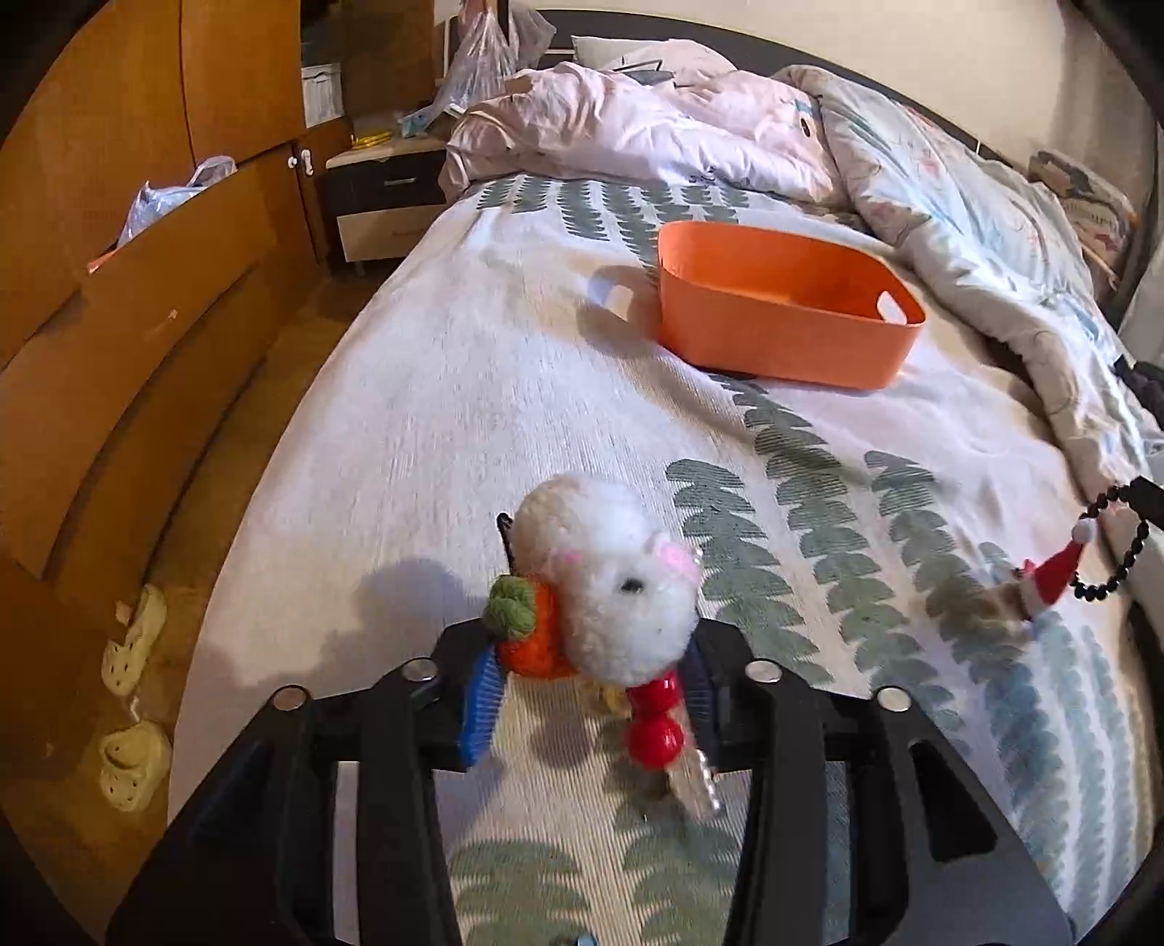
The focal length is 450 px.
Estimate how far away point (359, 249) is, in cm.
116.4
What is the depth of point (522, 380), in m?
0.262
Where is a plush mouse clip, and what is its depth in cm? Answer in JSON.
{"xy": [612, 583], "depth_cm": 8.8}
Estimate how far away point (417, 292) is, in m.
0.356
